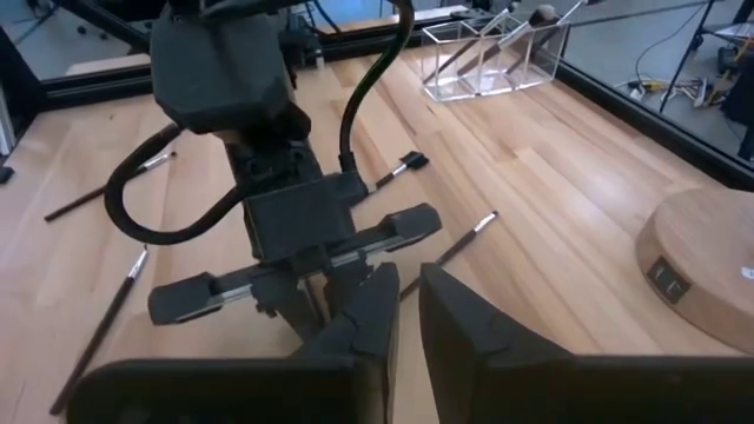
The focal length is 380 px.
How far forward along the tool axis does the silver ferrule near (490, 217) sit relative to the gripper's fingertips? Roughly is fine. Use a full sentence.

Along where the gripper points, the separation between its tips and the silver ferrule near (490, 217) is 23 centimeters.

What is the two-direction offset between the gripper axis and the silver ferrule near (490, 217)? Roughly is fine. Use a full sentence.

Aligning the claw with the silver ferrule near (490, 217) in the end effector's frame takes 10 centimeters to the right and 7 centimeters down.

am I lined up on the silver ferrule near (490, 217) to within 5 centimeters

no

